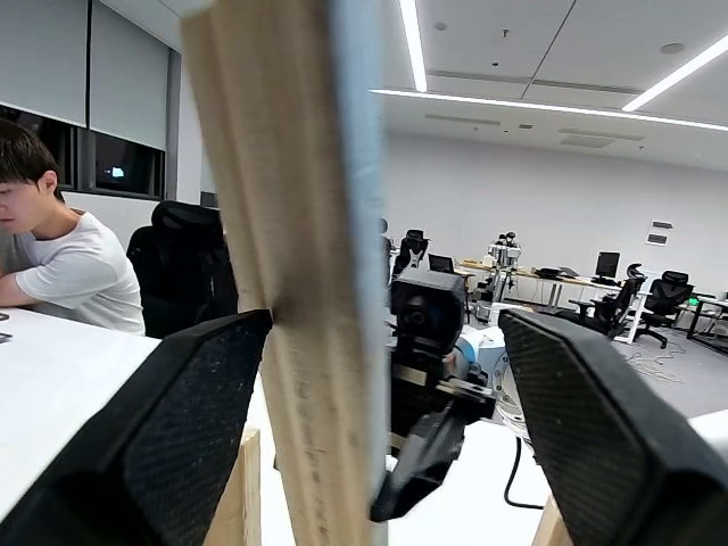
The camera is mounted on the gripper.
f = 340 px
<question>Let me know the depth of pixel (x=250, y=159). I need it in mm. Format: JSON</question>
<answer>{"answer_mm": 85}</answer>
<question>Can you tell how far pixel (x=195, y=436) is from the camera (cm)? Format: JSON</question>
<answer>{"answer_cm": 6.2}</answer>
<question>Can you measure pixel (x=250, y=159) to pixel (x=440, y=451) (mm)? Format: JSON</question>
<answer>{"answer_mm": 155}</answer>
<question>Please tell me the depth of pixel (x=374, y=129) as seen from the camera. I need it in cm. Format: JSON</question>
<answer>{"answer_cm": 8.4}</answer>
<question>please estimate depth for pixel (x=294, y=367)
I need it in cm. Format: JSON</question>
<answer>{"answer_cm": 10.9}</answer>
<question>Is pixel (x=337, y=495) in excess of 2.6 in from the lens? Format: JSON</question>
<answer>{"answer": true}</answer>
